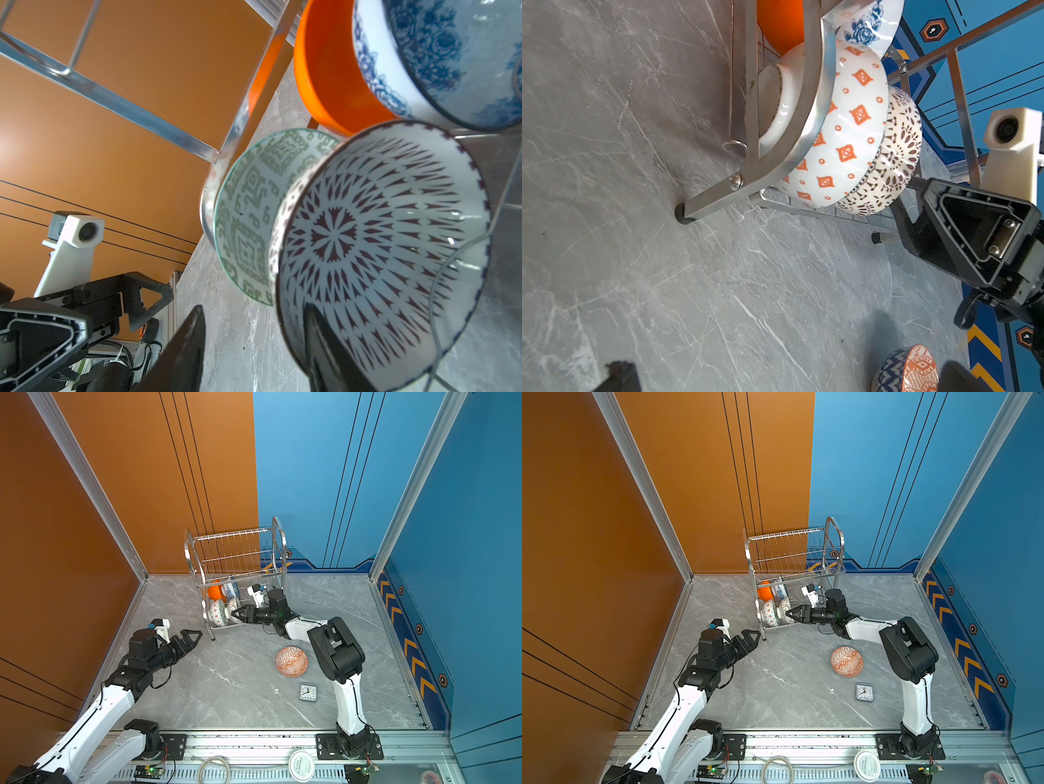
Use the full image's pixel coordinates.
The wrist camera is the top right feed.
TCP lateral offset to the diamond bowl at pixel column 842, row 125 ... Right 33 millimetres
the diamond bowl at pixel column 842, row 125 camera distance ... 182 millimetres
